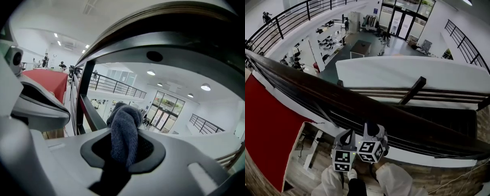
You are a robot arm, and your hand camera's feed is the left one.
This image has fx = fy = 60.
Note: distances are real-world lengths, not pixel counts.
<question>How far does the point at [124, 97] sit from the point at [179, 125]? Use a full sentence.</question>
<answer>The point at [124, 97] lies at a distance from the point at [179, 125] of about 669 cm.</answer>
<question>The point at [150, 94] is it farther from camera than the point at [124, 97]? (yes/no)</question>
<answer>yes</answer>
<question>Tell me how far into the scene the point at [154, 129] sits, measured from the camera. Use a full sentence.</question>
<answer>The picture puts the point at [154, 129] at a depth of 629 cm.</answer>
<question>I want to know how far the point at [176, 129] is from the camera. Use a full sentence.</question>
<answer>Along the camera's viewing axis, the point at [176, 129] is 494 cm out.</answer>
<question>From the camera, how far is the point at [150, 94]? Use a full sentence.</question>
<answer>From the lens, the point at [150, 94] is about 741 cm away.</answer>
